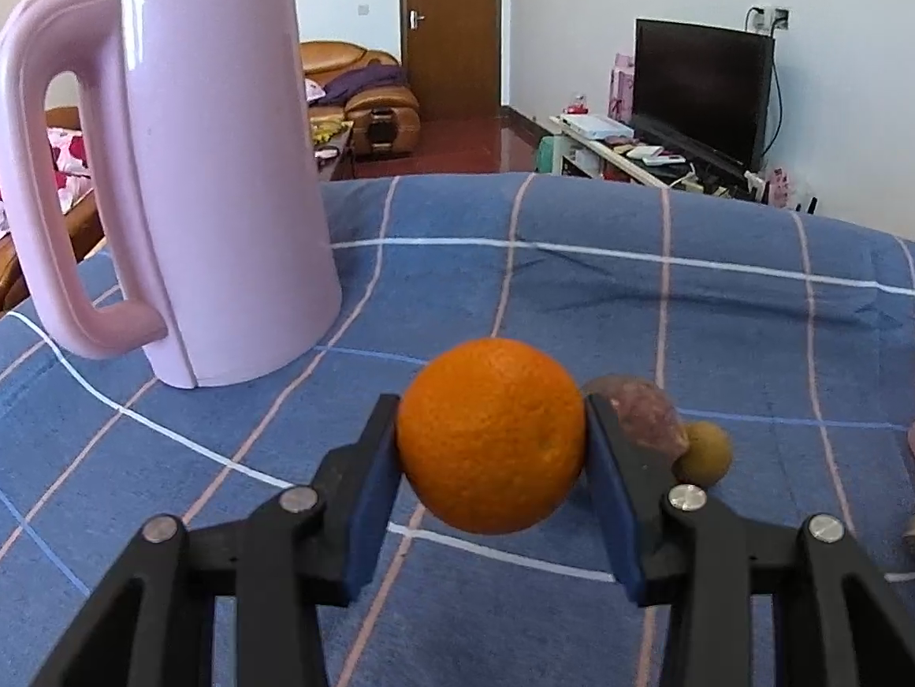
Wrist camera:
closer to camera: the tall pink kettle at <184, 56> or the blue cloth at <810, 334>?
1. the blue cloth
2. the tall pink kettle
2. the tall pink kettle
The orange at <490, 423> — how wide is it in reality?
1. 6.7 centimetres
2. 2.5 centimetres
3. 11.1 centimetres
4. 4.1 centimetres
4. 4.1 centimetres
